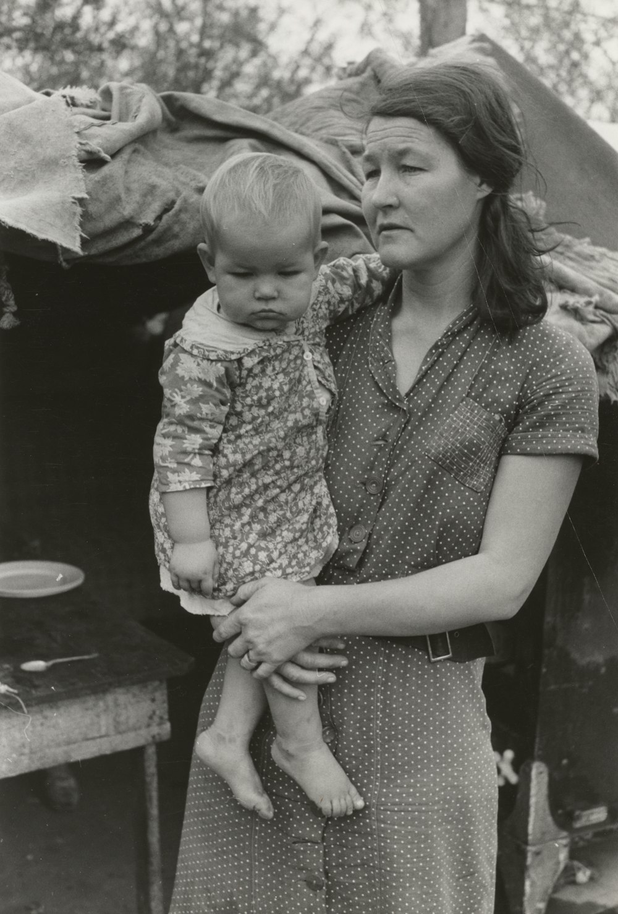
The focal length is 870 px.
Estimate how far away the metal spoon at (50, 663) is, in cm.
271.5
